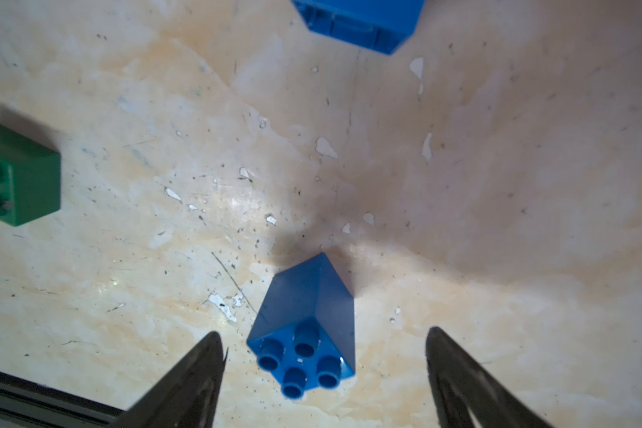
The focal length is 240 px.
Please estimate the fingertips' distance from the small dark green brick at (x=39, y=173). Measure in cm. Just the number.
15
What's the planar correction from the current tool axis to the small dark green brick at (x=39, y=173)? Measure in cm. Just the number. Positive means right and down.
-13, -5
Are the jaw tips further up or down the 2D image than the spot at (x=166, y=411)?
up
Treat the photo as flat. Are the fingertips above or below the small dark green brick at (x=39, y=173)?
below
